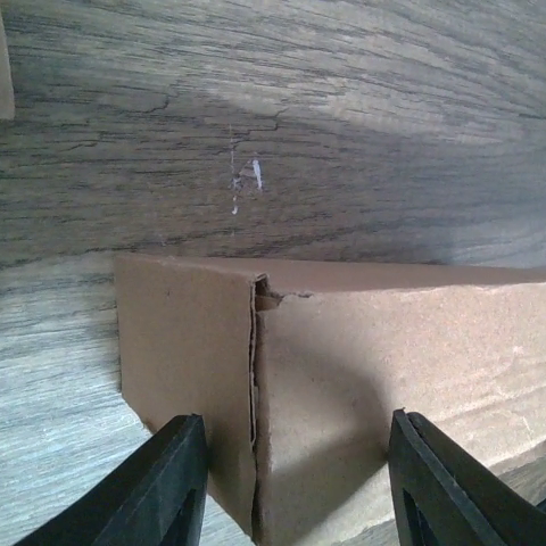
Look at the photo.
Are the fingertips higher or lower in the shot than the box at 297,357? Lower.
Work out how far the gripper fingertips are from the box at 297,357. Approx. 0.023 m.
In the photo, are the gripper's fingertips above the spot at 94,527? Yes.
